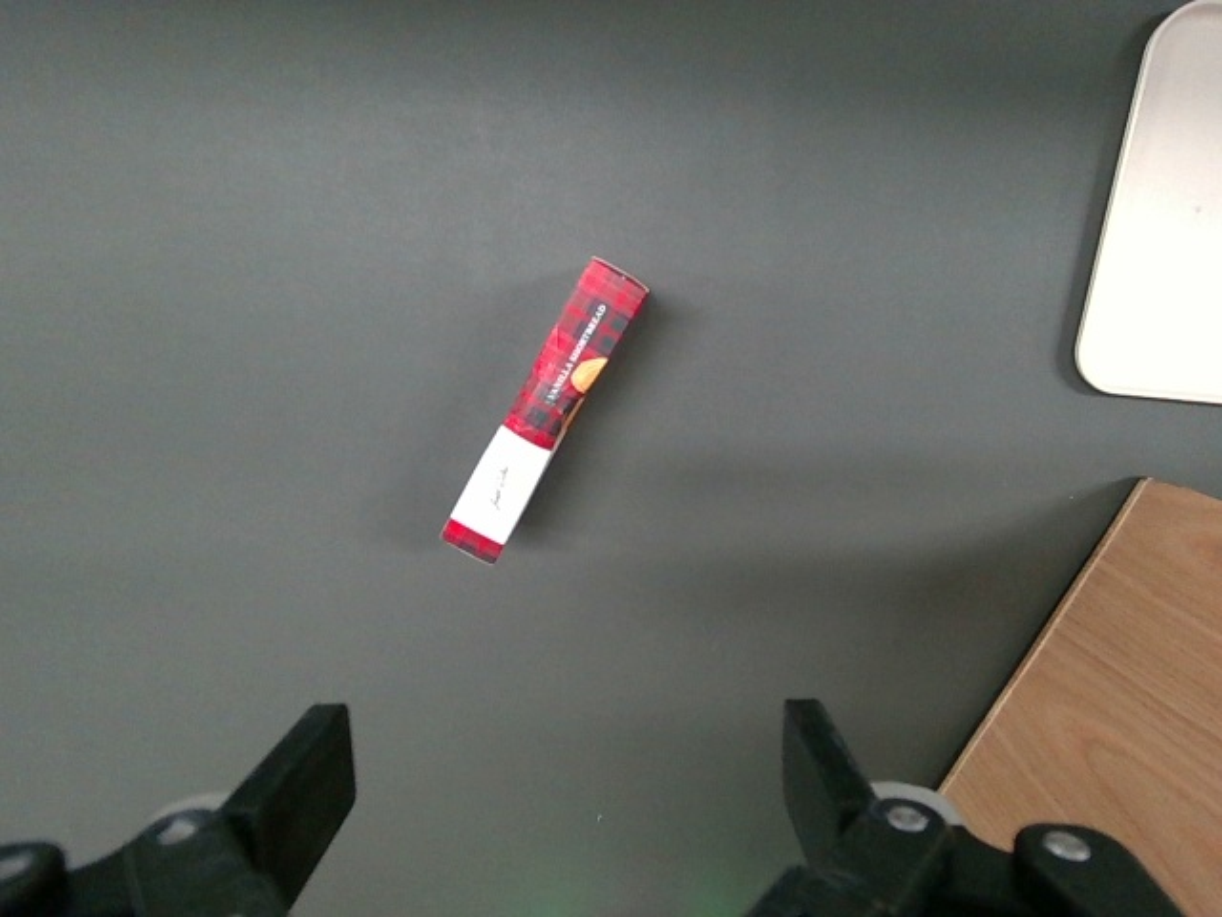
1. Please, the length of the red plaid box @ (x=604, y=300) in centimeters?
21.7 centimetres.
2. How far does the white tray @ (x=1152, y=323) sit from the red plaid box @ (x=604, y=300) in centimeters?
40.4 centimetres.
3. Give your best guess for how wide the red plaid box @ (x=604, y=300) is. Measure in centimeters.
3.9 centimetres.
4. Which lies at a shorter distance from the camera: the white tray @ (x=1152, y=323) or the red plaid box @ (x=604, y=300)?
The red plaid box.
